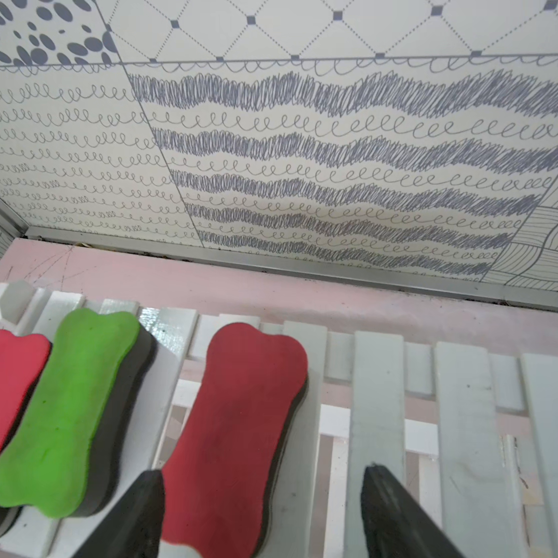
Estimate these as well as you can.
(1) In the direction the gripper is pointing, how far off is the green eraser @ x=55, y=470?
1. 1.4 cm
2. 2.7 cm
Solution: 1.
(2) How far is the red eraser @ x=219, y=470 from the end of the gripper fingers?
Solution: 2.0 cm
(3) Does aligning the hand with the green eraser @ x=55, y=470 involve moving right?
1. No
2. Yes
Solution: 1.
